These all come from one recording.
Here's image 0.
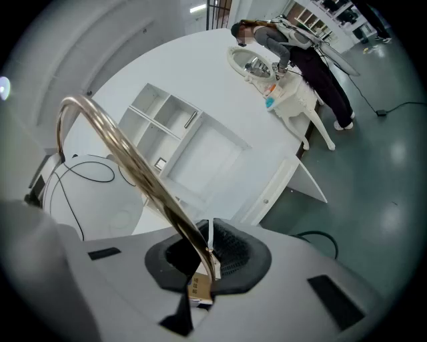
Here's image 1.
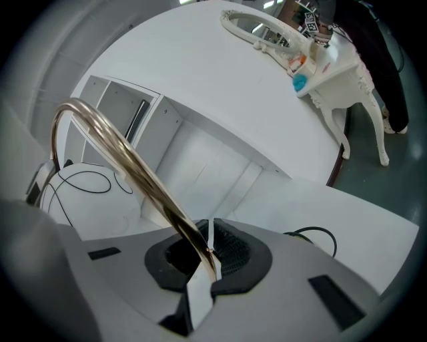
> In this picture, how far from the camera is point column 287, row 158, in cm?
51.5 centimetres
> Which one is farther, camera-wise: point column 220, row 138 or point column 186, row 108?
point column 220, row 138
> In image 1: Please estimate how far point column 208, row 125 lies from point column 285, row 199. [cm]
37.7 centimetres
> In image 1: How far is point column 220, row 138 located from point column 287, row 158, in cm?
41.8 centimetres
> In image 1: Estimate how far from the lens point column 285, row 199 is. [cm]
29.0 centimetres
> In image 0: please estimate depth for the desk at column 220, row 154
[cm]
103.6 centimetres
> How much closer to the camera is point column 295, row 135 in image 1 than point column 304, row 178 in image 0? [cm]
9.6 centimetres
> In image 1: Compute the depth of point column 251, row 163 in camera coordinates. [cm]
52.5 centimetres
